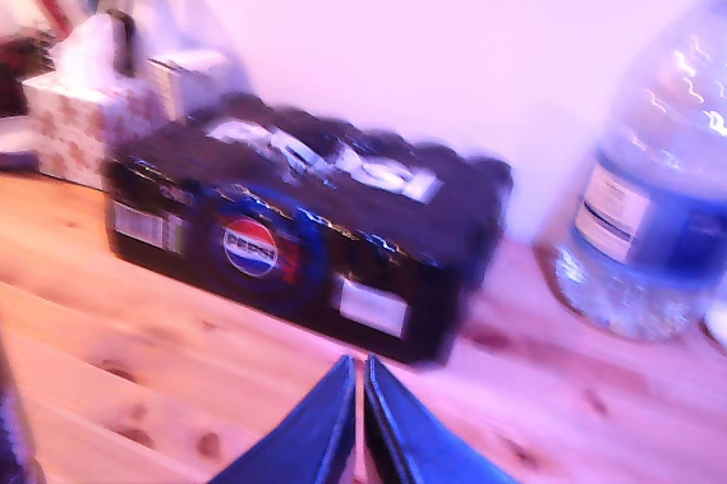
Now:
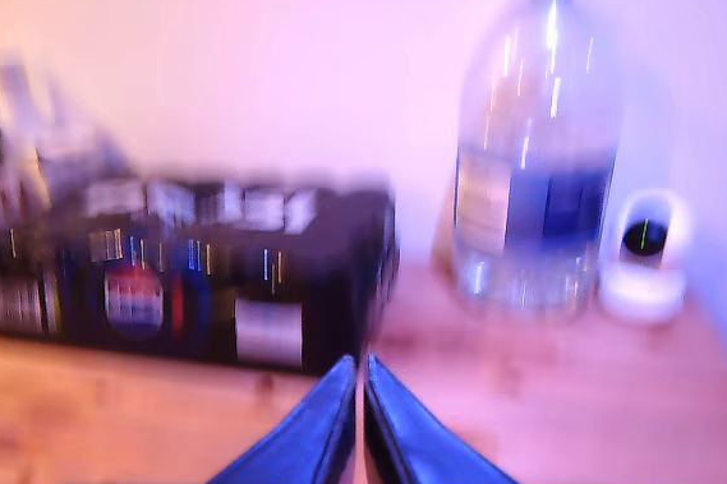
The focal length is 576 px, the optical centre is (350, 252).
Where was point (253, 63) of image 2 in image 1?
[394, 16]
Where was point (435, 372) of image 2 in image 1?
[522, 376]
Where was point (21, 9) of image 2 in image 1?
out of view
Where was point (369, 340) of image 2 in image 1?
[462, 328]
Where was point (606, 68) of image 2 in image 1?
out of view
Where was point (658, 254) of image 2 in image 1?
out of view
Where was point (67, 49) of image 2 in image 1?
out of view
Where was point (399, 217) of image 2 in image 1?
[507, 200]
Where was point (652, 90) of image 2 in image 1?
out of view
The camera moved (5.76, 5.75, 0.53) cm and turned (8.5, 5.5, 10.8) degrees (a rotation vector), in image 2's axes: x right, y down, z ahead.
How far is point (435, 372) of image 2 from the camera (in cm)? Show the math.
Match in image 1: (522, 376)
Lens distortion: small
Corrected for the turn = (522, 376) rotated by (-8.5, -5.5, -10.8) degrees = (497, 434)
Parallax in x = 497 - 435 = 62 px
Pixels from centre = 497 - 350 = 147 px
Depth = (focal length × move right - pixels from centre × move ahead) / parallax = (576 × 5.76 - 147 × 0.53) / 62 = (3317.76 - 77.91) / 62 = 3239.85 / 62 = 52.3 cm
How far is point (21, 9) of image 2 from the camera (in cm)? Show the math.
Match in image 1: out of view, so can't triangulate
Depth ≈ 73.5 cm
